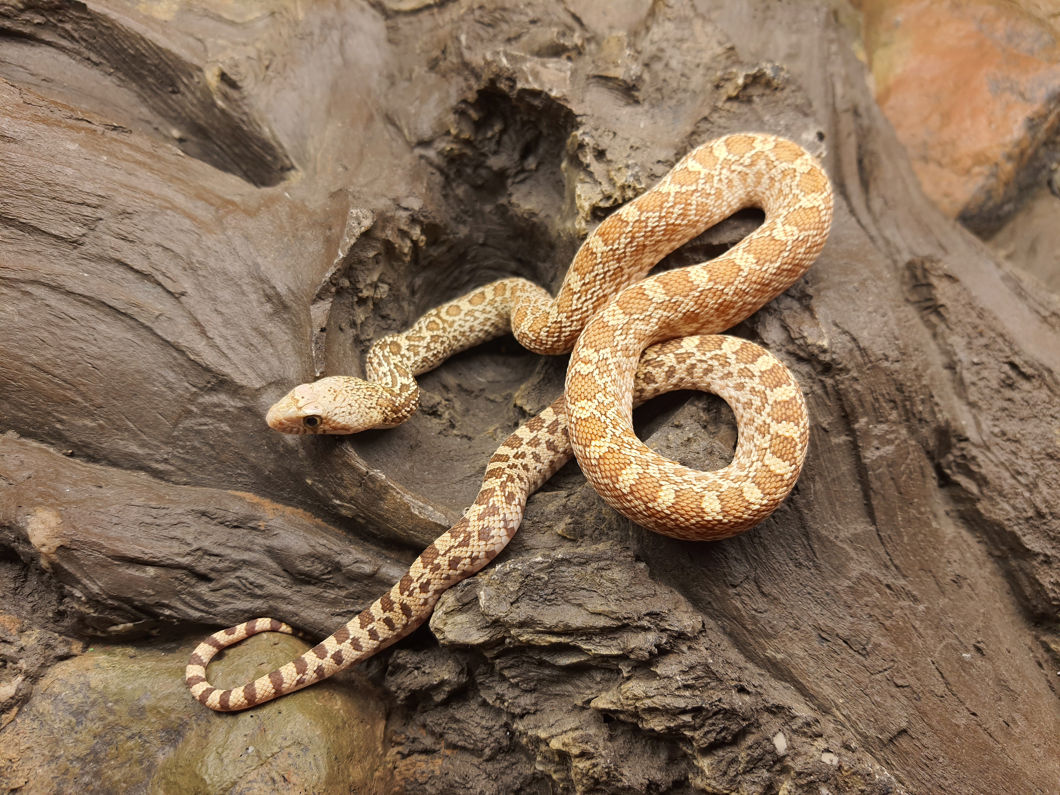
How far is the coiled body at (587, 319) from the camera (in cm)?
24.3
